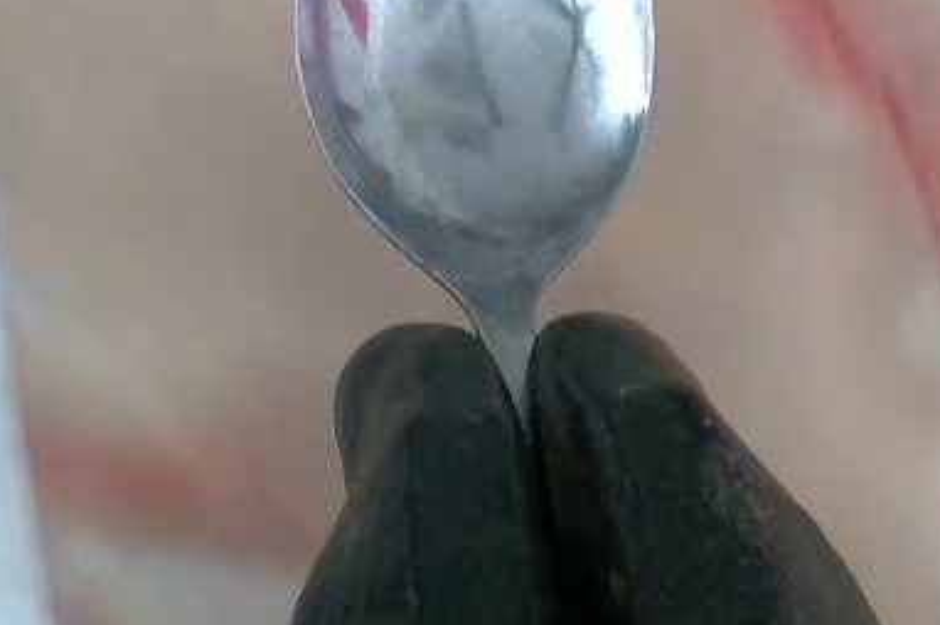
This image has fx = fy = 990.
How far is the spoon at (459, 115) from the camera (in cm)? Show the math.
Physical size ~ 3.8 cm
Edges: (308, 115), (645, 115)
Size in the image = 645 - 308 = 337 px
Distance from the camera = focal length * physical size / size in the image = 990 * 3.8 / 337 = 11.2 cm
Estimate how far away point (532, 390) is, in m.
0.089
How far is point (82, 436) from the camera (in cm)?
13.5
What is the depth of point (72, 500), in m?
0.131
